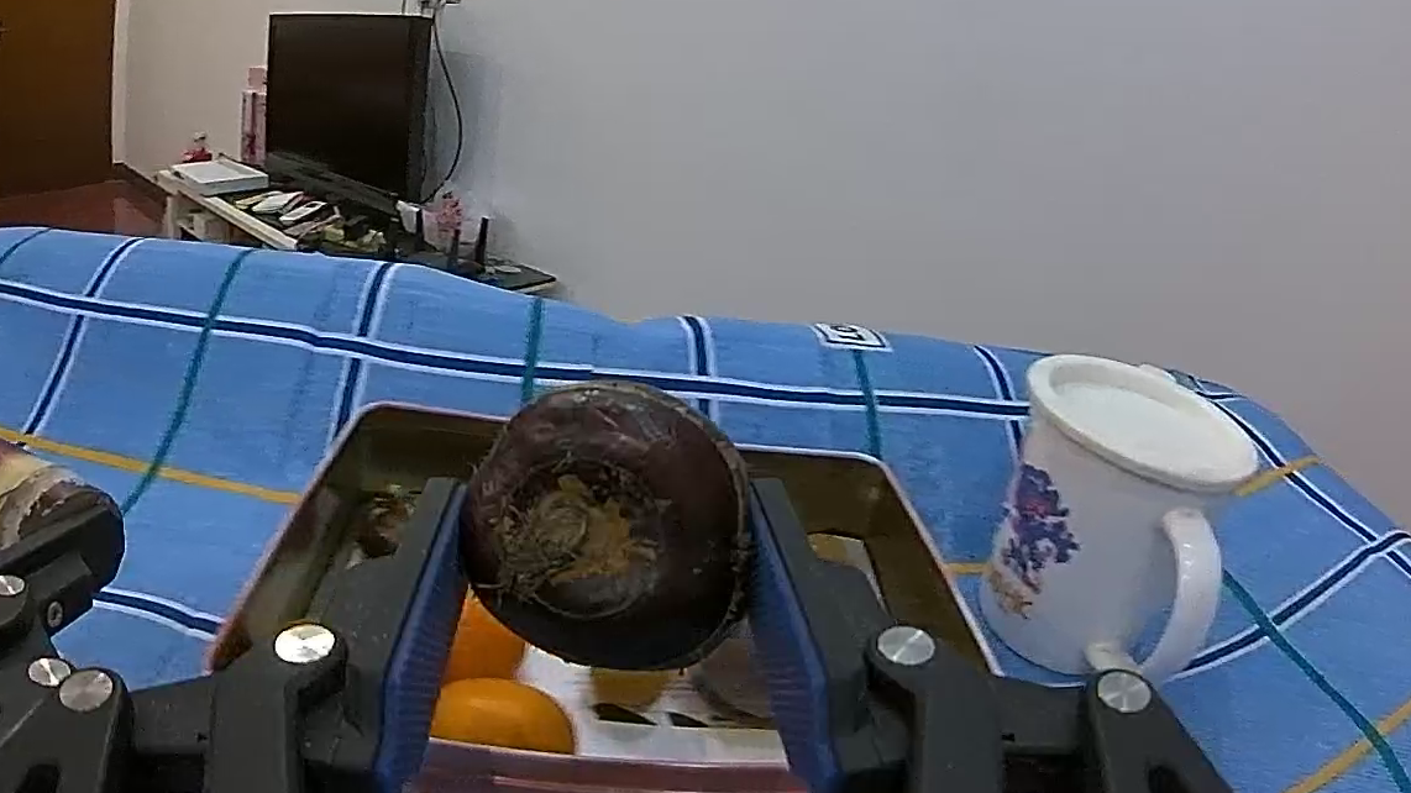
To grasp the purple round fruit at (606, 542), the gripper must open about 4.1 centimeters.
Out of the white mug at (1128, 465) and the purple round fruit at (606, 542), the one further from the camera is the white mug.
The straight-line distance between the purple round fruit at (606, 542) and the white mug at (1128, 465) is 18.8 centimeters.
